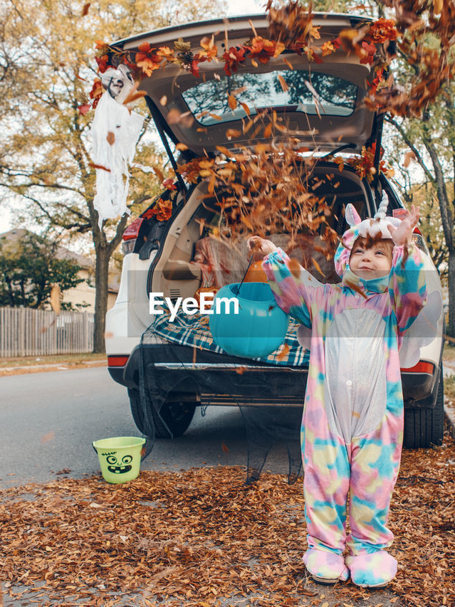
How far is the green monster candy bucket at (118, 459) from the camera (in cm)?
355.3
